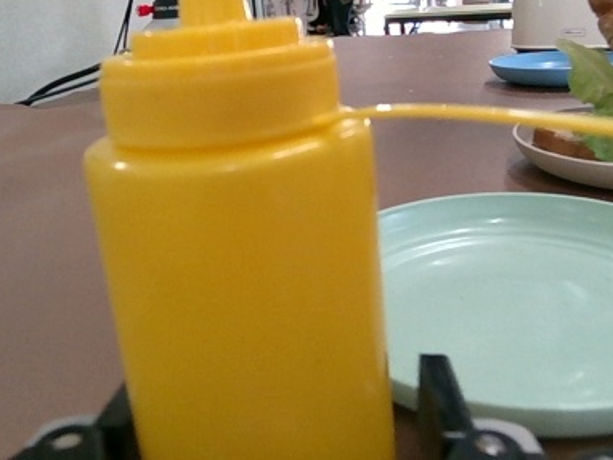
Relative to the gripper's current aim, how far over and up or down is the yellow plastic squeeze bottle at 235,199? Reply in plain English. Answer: The sideways and vertical offset from the gripper's axis to the yellow plastic squeeze bottle at 235,199 is 0.5 cm to the left and 6.2 cm up.
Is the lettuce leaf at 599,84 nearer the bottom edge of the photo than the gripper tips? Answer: No.
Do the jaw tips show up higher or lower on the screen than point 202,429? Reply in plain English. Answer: The jaw tips are higher in the image.
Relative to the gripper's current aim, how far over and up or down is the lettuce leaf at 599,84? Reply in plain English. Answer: The sideways and vertical offset from the gripper's axis to the lettuce leaf at 599,84 is 21.1 cm to the right and 7.7 cm up.
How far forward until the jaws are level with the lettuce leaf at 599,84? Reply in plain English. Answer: The approach depth from the fingertips to the lettuce leaf at 599,84 is about 31.9 cm.
